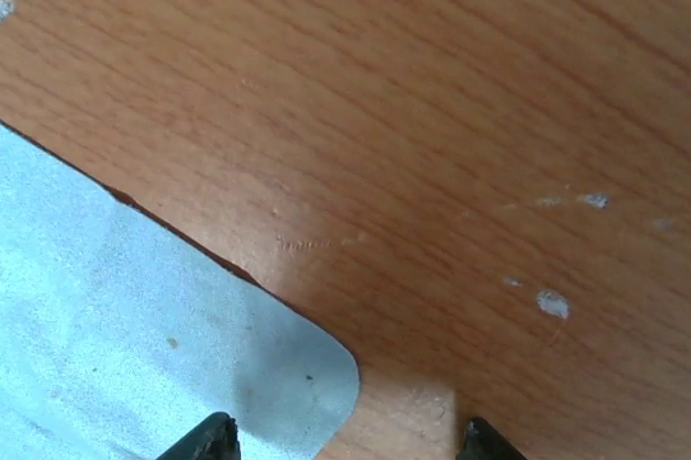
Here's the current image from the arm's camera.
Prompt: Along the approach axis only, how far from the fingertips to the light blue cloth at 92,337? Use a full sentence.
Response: Counting only the direction the gripper points, the light blue cloth at 92,337 is ahead of the jaw tips by 1.2 cm.

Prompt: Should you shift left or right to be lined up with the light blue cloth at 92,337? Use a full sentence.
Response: To center on the light blue cloth at 92,337, the arm must translate left.

